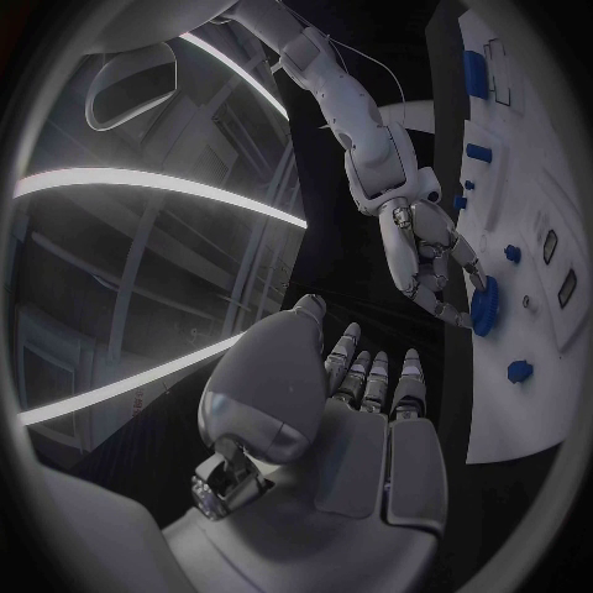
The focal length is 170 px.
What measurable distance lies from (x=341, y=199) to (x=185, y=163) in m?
2.09

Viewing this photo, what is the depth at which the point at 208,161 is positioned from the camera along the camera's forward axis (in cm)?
188.9

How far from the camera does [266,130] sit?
91.72 inches

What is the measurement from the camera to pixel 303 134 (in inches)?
45.97

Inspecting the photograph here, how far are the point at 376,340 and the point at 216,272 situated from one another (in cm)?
210.9

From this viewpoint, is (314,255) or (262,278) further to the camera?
(262,278)

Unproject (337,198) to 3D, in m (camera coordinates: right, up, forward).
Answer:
(0.344, 0.716, 1.366)

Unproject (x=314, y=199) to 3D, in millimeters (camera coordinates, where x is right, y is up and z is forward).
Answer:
(150, 788, 1547)

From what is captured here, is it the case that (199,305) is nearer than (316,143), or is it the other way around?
(316,143)

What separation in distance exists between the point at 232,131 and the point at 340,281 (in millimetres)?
2478

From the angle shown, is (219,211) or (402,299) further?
(219,211)

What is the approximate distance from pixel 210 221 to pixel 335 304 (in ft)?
6.31

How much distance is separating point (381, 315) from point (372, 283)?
0.773 ft

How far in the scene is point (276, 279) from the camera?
10.071 feet

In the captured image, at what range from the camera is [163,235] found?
1586 mm

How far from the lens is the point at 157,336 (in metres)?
1.77

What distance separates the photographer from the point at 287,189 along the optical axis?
9.508 feet

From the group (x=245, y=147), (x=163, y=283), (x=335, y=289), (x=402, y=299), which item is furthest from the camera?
(x=245, y=147)

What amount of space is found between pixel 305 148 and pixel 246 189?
148.8 cm

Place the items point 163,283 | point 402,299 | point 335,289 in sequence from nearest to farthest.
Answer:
1. point 402,299
2. point 335,289
3. point 163,283

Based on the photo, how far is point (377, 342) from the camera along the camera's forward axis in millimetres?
935

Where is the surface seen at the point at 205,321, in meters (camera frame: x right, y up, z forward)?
(-1.352, -0.272, 2.180)

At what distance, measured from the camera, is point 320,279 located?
4.874ft
